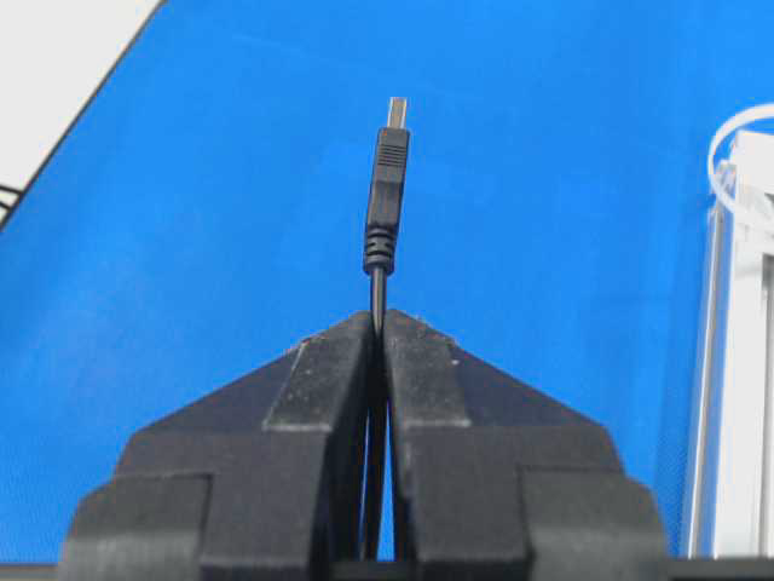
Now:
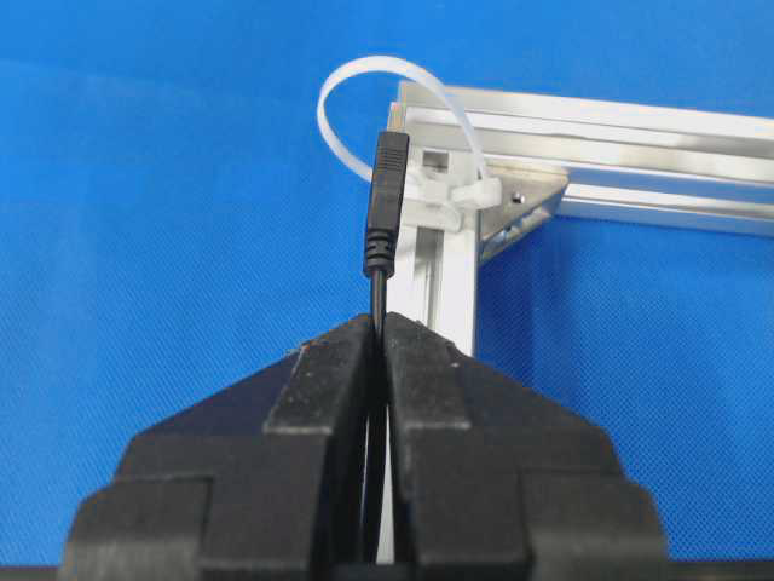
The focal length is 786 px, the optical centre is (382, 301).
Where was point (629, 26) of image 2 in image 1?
out of view
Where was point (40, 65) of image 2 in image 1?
[405, 81]
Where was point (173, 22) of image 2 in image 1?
[514, 58]
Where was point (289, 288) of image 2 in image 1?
[622, 292]
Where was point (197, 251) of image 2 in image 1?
[542, 250]
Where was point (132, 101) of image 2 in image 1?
[482, 119]
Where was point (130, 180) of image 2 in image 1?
[483, 184]
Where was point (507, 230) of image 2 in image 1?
out of view
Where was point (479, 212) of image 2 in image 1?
out of view
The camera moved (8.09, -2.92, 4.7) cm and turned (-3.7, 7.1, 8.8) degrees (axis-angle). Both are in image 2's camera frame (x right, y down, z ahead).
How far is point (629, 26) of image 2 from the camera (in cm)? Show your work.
Same point in image 1: out of view, so can't triangulate
Depth by eye ~ 32.6 cm
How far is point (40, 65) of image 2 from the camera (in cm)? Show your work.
Same point in image 1: (405, 81)
Lens distortion: small
With the camera's turn undone = (405, 81) rotated by (3.7, -7.1, -8.8) degrees = (268, 30)
Disparity in x = 268 - 40 = 228 px
Pixels from centre = 268 - 382 = -114 px
Depth = (focal length * move right - pixels from centre * move ahead) / disparity = (786 * 8.09 - (-114) * 4.7) / 228 = (6358.74 - (-535.8)) / 228 = 6894.54 / 228 = 30.2 cm
